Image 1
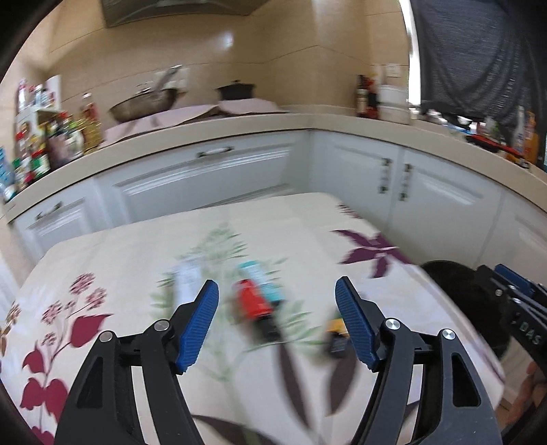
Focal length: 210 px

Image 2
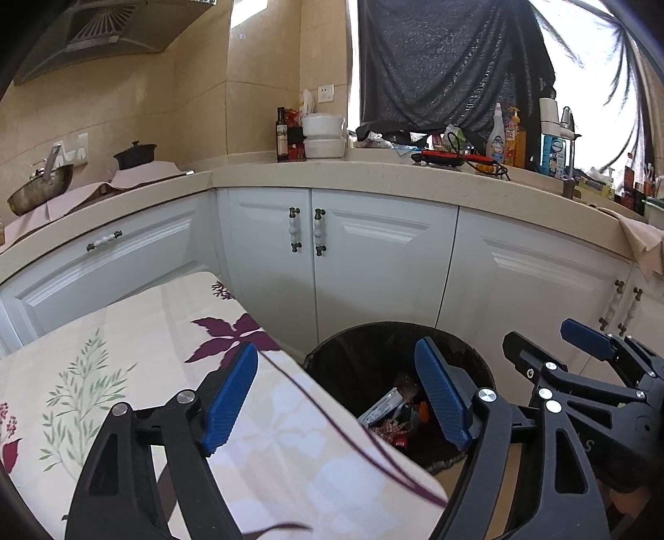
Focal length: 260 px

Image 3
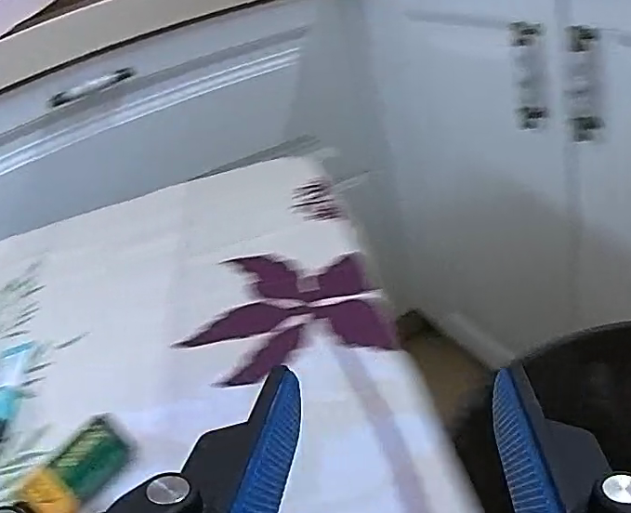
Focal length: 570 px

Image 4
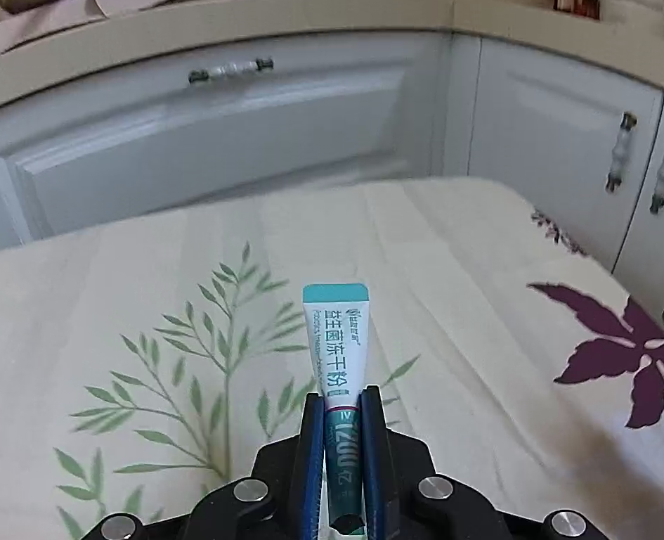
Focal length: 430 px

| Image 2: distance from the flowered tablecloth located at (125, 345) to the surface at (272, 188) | 52 centimeters |
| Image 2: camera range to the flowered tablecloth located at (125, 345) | 25 centimeters |
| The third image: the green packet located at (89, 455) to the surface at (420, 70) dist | 67 centimeters |
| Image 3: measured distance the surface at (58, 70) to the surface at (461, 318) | 73 centimeters |
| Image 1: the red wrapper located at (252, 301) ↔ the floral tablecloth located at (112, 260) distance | 27 centimeters |
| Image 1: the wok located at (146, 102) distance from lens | 54 centimeters |
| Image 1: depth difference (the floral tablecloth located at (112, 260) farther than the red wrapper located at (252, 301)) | 8 centimeters |
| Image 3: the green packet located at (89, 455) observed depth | 21 centimeters |
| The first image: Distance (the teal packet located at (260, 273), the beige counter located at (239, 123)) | 54 centimeters |
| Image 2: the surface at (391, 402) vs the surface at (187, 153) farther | the surface at (187, 153) |
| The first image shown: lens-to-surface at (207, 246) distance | 31 centimeters |
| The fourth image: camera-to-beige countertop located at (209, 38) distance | 48 centimeters |
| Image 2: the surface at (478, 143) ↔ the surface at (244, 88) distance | 94 centimeters |
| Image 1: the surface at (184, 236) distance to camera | 34 centimeters |
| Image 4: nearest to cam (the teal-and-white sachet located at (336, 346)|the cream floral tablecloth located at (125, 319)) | the teal-and-white sachet |
